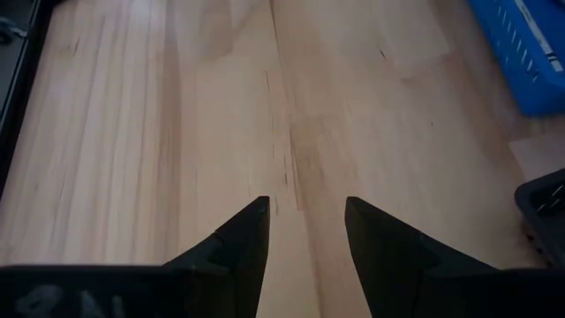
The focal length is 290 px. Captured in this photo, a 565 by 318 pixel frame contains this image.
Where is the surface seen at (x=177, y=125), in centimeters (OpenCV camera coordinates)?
(-10.7, -3.6, 28.6)

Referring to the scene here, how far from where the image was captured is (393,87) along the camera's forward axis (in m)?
0.22

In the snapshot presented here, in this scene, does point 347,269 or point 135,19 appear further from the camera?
point 135,19

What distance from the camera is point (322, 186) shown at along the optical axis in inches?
8.27

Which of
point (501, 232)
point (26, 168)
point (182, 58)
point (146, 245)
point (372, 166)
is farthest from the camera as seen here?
point (26, 168)

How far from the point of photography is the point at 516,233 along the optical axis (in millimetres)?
160

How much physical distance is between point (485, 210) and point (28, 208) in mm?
444

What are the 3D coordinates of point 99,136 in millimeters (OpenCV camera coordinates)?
(-212, -29, 325)

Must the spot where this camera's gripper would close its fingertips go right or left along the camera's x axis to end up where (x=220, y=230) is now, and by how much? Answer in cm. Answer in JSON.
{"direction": "left", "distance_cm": 2.7}

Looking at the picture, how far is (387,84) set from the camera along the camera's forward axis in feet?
0.72

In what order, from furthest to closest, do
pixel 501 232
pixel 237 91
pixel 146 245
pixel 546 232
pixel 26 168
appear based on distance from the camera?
pixel 26 168 > pixel 237 91 > pixel 146 245 > pixel 501 232 > pixel 546 232

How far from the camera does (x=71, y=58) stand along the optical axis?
41.2cm

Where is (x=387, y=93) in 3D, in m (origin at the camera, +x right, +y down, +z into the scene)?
(0.078, -0.052, 0.218)

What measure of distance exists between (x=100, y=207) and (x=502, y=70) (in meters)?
0.36

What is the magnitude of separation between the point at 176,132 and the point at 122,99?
0.11 meters

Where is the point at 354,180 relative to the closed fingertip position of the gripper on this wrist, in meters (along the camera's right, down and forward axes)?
(0.040, -0.005, 0.094)

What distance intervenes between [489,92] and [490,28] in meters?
0.04

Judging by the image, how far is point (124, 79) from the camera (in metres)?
0.34

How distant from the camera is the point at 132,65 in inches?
13.75

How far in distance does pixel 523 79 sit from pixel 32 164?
1.619 feet

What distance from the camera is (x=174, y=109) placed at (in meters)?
0.30

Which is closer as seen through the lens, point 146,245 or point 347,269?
point 347,269

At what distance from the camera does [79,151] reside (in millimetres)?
329

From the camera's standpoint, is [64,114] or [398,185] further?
[64,114]

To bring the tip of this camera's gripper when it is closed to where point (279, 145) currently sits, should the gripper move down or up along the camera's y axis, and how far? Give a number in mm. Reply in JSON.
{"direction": "up", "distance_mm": 32}

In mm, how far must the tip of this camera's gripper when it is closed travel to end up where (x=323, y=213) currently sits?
97

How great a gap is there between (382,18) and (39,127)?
0.44 m
